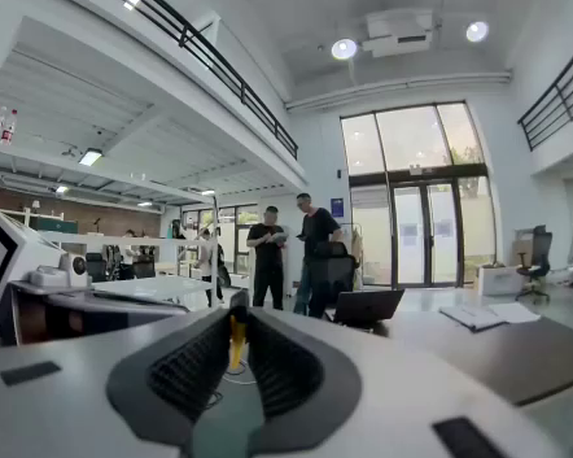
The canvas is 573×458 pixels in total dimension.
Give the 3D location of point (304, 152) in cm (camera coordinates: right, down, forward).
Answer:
(46.9, -183.8, 457.6)

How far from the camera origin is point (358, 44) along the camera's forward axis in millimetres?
3079

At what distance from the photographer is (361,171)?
4.466 metres

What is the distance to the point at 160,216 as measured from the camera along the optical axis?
5.437 metres

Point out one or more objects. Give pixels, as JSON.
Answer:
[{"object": "knife", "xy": [237, 341]}]

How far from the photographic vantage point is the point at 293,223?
4590 mm

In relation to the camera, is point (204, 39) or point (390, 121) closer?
point (204, 39)

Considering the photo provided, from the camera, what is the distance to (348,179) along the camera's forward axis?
434.3 cm

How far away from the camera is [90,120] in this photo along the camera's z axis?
130.6 centimetres

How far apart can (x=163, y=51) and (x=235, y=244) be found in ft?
15.688

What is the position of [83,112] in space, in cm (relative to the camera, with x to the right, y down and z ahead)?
(-212.2, -124.3, 115.3)

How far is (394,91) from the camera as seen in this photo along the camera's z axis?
396.6 cm

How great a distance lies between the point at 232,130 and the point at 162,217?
4739 mm

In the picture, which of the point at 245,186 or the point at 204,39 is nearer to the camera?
the point at 204,39

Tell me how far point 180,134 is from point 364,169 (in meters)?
3.970

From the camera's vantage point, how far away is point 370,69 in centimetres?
382.0

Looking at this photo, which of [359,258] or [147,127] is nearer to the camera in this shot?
[147,127]

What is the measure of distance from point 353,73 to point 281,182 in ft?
10.376
